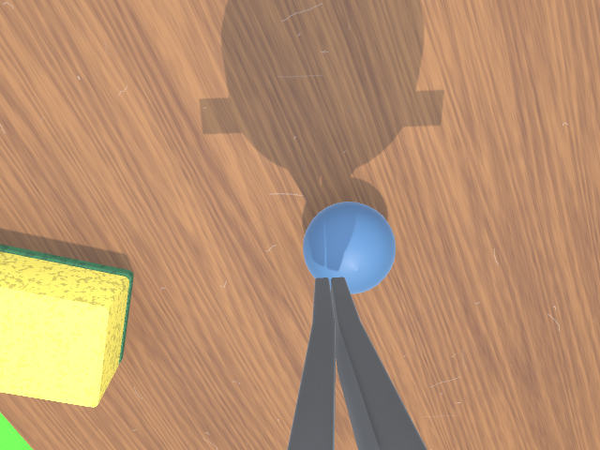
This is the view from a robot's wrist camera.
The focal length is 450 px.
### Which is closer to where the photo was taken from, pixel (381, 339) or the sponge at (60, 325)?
the sponge at (60, 325)

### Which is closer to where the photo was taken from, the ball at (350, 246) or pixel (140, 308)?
the ball at (350, 246)

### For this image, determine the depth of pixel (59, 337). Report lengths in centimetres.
~20.4 centimetres

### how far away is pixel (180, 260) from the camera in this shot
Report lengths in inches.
~9.2 inches

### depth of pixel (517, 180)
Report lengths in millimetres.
~224 millimetres

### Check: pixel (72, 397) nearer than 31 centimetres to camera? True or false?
true

